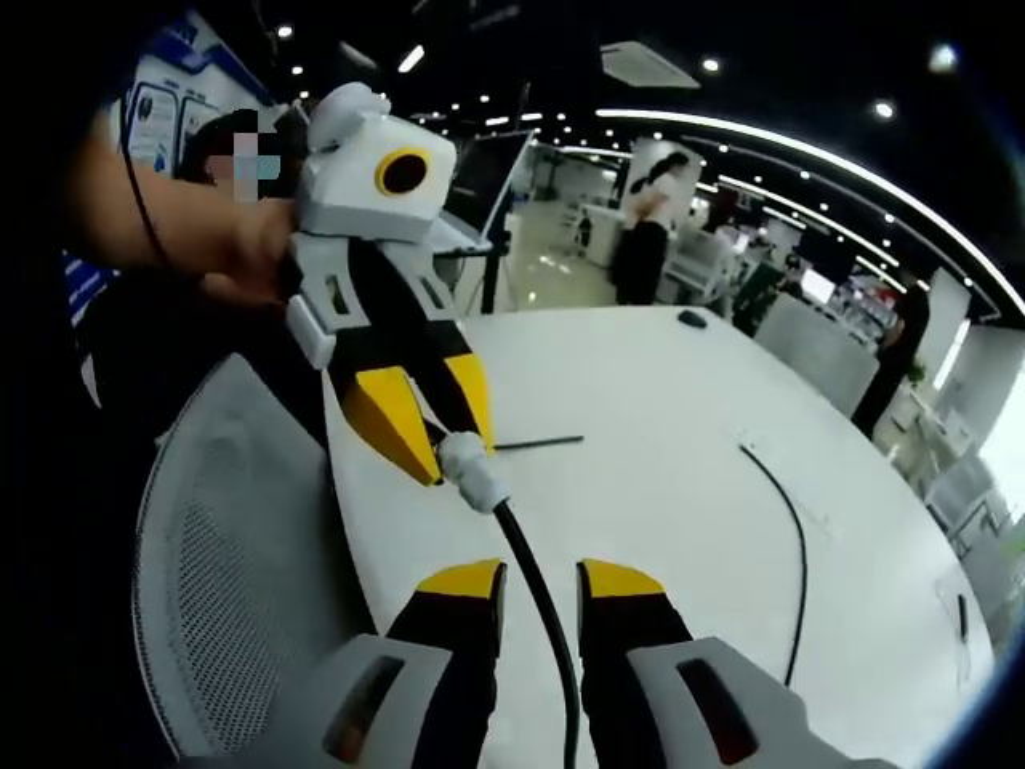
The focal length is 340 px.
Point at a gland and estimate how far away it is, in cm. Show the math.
Location: (468, 468)
Endpoints: (450, 432), (490, 512)
Size in pixels = √((490 − 450)² + (512 − 432)²) = 89 px
Real size ≈ 3.2 cm
Depth = focal length × real size ÷ size in pixels = 340 × 3.2 ÷ 89 = 12.2 cm
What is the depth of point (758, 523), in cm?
36.3
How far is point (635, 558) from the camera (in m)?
0.310
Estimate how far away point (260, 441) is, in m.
0.238
